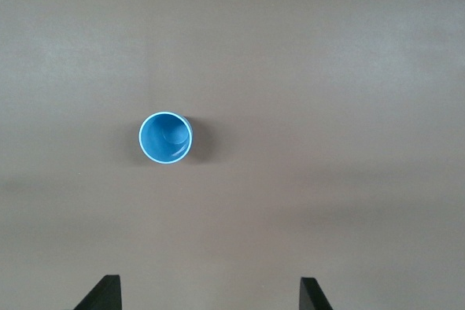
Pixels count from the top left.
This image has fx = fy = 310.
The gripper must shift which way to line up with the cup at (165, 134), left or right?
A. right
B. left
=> B
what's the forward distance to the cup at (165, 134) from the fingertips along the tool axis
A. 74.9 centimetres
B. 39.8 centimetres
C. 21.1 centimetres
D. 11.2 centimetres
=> B
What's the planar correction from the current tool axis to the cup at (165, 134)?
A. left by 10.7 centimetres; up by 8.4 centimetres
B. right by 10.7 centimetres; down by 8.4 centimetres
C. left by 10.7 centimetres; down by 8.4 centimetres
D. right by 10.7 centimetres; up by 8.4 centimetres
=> A
